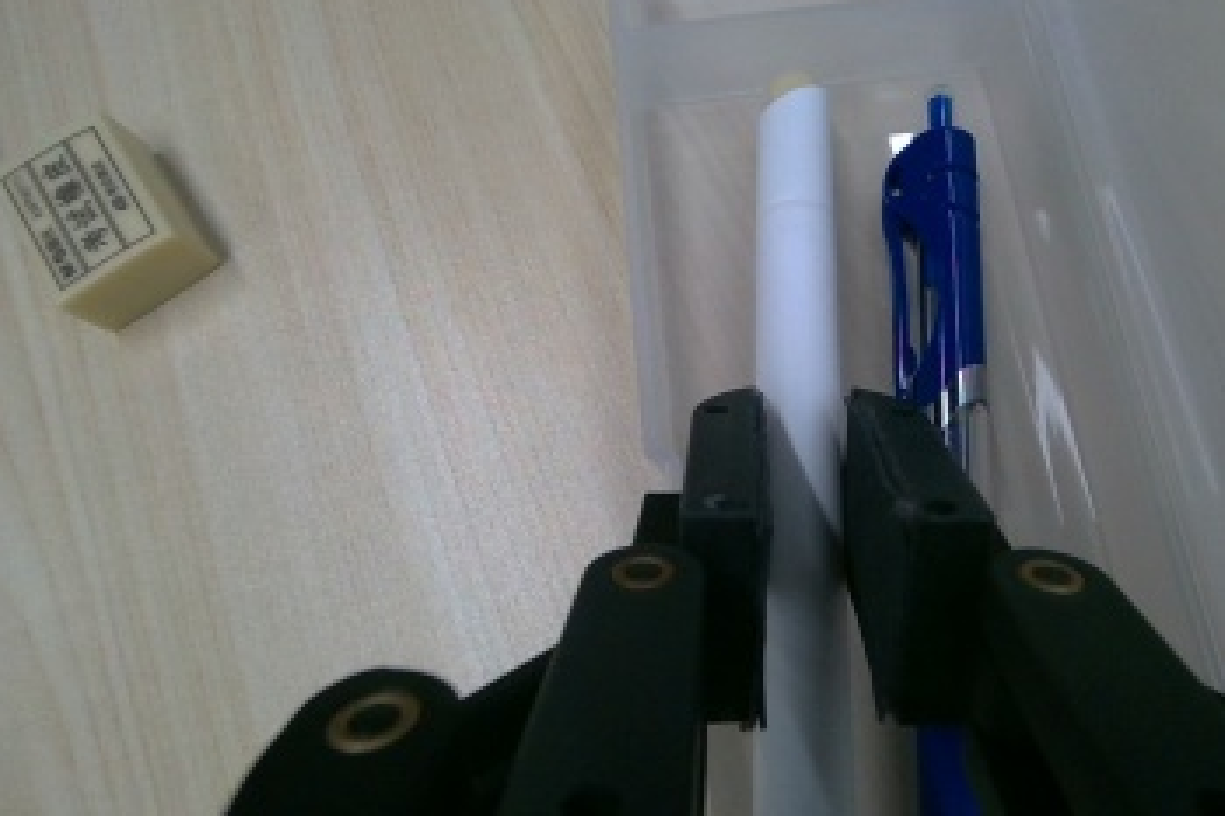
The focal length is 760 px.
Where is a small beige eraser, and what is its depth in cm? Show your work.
Position in the image: (117, 239)
Edge pixels: (55, 144), (152, 306)
Apparent span = sqrt((152 - 55)^2 + (306 - 144)^2) = 189 px
True span ≈ 3.2 cm
Distance = focal length * true span / apparent span = 760 * 3.2 / 189 = 12.9 cm
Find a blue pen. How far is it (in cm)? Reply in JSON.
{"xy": [932, 208], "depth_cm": 12.6}
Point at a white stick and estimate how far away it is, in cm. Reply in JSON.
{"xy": [803, 747], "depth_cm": 7.6}
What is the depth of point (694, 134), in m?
0.145
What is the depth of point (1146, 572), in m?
0.118
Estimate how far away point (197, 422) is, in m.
0.132
